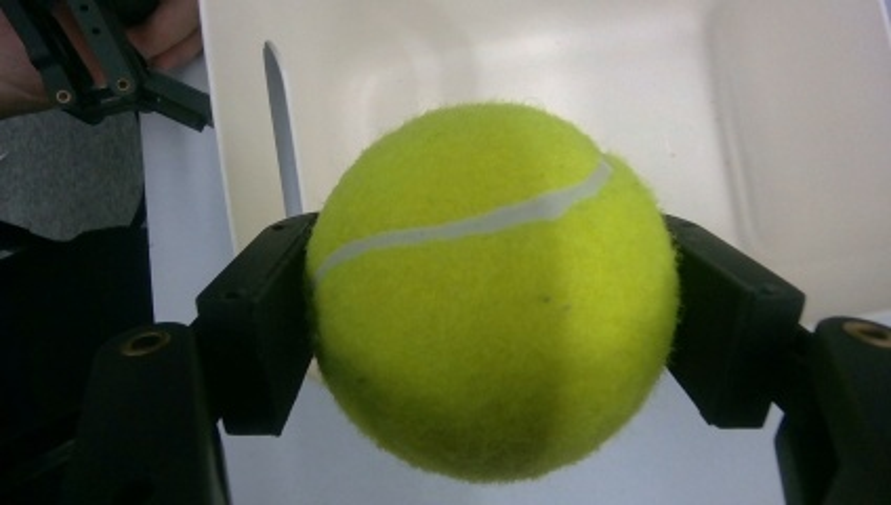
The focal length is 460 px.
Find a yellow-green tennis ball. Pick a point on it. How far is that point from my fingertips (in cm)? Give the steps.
Where the fingertips would meet: at (480, 278), depth ~ 11.2 cm
Yellow-green tennis ball: at (490, 261), depth ~ 6.6 cm
Forward = object depth - fingertip depth = 6.6 - 11.2 = -4.6 cm
Right of the fingertips ~ -0.2 cm
Down from the fingertips ~ -0.5 cm
Distance = sqrt(forward**2 + right**2 + down**2) = sqrt((-4.6)**2 + (-0.2)**2 + (-0.5)**2) = 4.6 cm
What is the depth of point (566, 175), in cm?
7.2
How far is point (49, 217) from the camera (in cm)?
95.0
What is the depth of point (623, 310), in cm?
6.9
